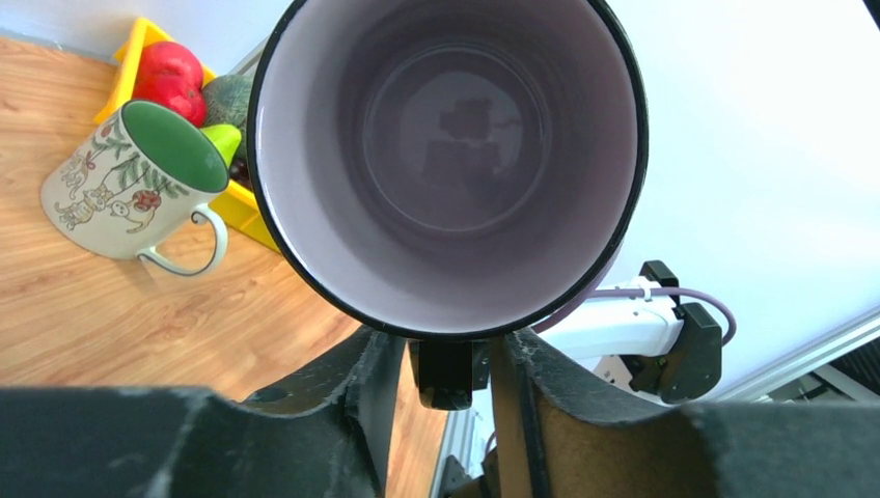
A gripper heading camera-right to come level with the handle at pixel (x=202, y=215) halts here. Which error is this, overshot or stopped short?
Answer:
Overshot.
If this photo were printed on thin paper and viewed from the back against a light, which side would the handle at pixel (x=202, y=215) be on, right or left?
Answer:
Right.
